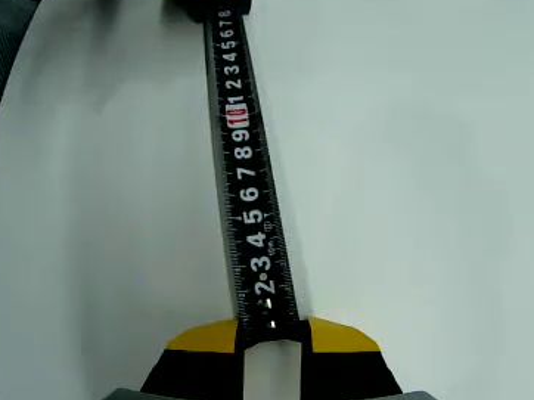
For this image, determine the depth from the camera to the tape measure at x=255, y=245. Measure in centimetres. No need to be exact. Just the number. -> 12
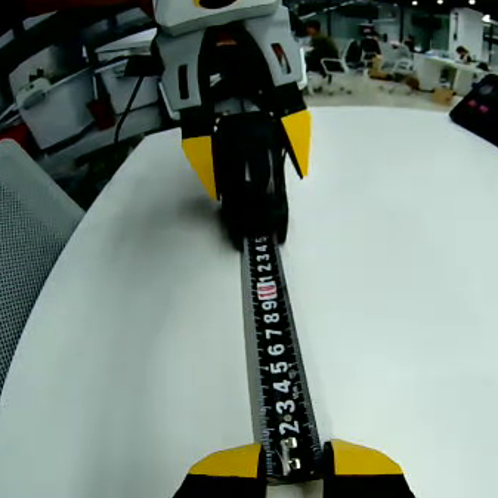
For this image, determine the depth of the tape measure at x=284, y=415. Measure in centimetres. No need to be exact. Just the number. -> 13
